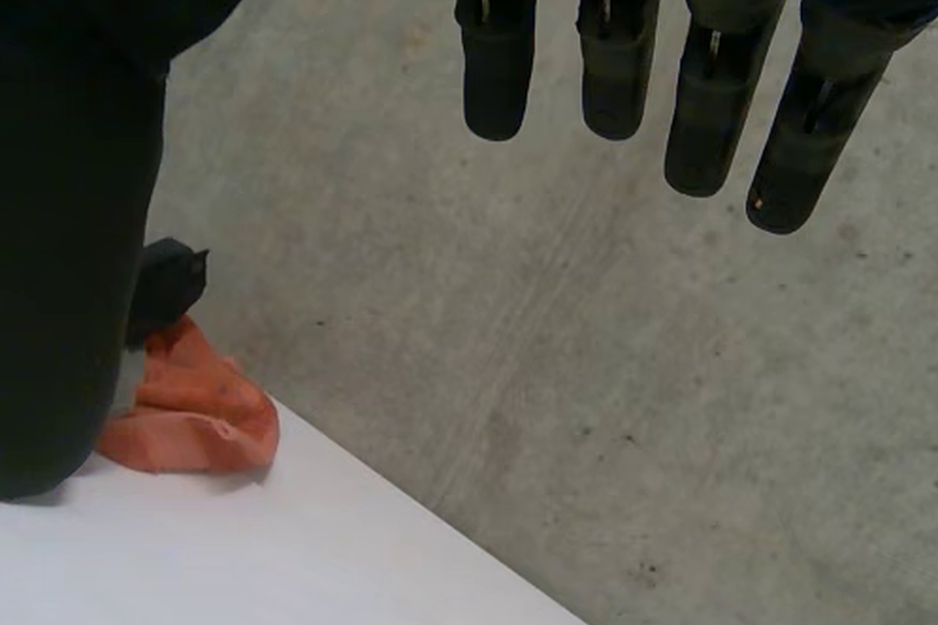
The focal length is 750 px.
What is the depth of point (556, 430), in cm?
69.5
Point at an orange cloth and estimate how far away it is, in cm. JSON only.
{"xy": [193, 420], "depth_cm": 54.7}
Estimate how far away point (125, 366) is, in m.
0.622
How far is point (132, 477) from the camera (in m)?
0.523
